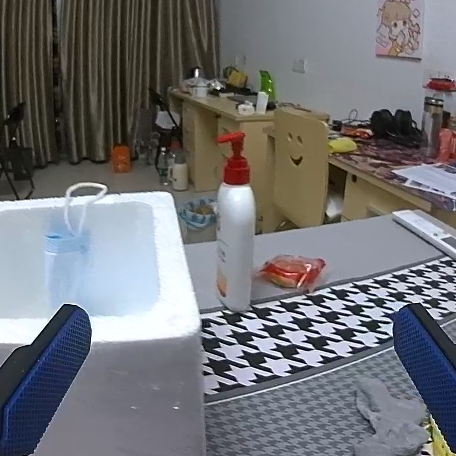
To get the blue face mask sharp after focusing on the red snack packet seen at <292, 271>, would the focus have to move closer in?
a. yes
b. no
a
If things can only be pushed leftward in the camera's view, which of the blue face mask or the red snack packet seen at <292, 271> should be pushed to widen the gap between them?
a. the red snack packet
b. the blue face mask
b
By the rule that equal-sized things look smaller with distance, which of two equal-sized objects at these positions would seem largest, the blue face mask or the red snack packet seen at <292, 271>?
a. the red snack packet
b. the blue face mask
b
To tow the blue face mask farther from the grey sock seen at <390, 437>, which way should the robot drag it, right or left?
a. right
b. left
b
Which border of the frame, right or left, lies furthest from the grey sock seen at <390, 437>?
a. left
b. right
a
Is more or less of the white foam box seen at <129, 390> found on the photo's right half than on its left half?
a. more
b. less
b
